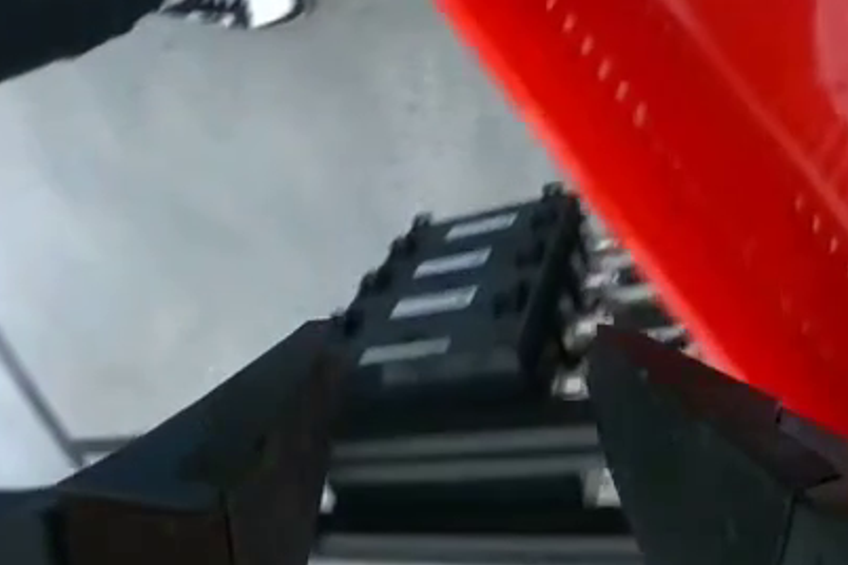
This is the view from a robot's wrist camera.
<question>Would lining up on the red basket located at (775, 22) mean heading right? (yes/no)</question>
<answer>yes</answer>
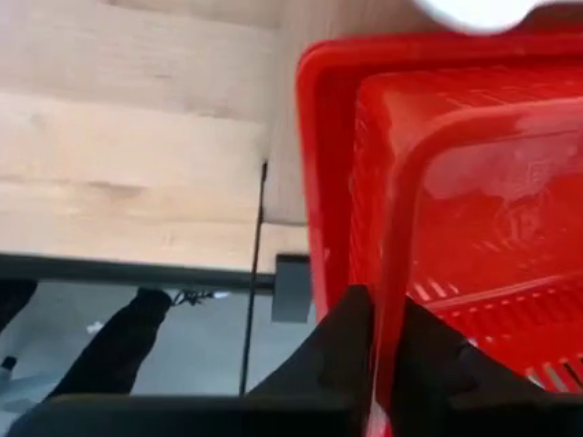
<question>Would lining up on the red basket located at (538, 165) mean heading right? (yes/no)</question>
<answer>yes</answer>
